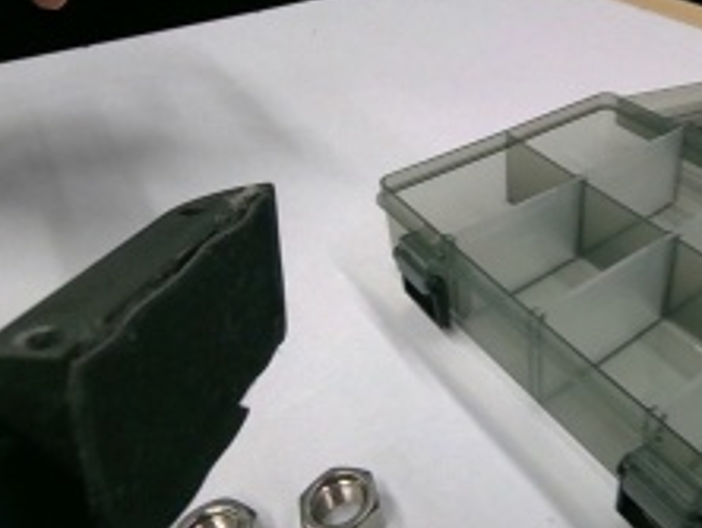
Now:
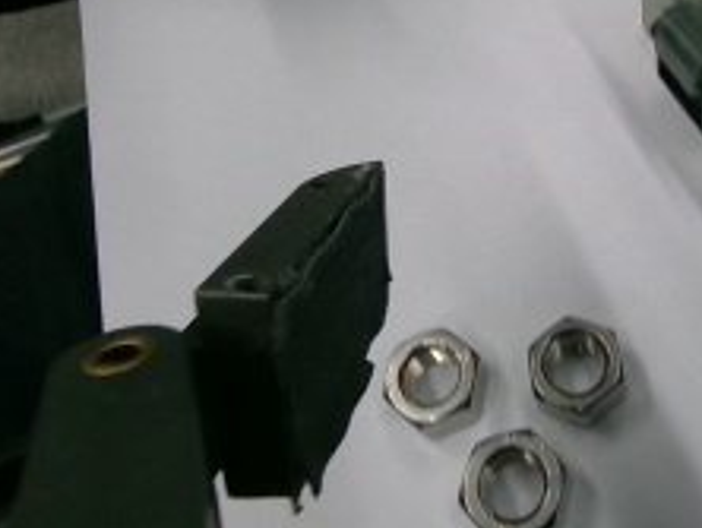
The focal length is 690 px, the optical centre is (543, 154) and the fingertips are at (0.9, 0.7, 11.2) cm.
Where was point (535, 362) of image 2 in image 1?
[305, 508]
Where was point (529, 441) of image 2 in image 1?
out of view
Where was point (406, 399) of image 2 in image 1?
out of view
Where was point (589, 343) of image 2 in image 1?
[350, 487]
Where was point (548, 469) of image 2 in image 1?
out of view
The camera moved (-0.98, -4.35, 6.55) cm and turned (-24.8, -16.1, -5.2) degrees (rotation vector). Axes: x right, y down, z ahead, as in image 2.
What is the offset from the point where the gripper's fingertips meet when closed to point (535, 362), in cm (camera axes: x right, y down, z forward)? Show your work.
Match in image 1: (305, 508)
Lens distortion: small
With the camera's turn undone = (305, 508) rotated by (24.8, 16.1, 5.2) degrees = (510, 162)
Shift in y = 162 - 362 = -200 px
Pixels from centre = 162 - 154 = 8 px
Depth = (focal length * move down - pixels from centre * move ahead) / shift = (690 * (-4.35) - 8 * 6.55) / (-200) = (-3001.5 - 52.4) / (-200) = -3053.9 / (-200) = 15.3 cm
Right of the camera = (x - centre x) * depth / focal length = (535 - 543) * 15.3 / 690 = -0.2 cm
Down from the camera = (y - centre y) * depth / focal length = (362 - 154) * 15.3 / 690 = 4.6 cm
From the fingertips = (right, down, depth) - fingertips = (-0.2, 4.6, 15.3) - (0.9, 0.7, 11.2) = (-1.1, 3.9, 4.1) cm
Would the fingertips close on that exact spot? no
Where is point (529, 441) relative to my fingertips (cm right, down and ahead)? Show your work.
Match in image 1: out of view, so can't triangulate
Depth by eye: about 14.7 cm
Right of the camera = (x - centre x) * depth / focal length = (529 - 543) * 14.7 / 690 = -0.3 cm
Down from the camera = (y - centre y) * depth / focal length = (441 - 154) * 14.7 / 690 = 6.1 cm
From the fingertips = (right, down, depth) - fingertips = (-0.3, 6.1, 14.7) - (0.9, 0.7, 11.2) = (-1.2, 5.4, 3.5) cm
Would the fingertips close on that exact spot? no
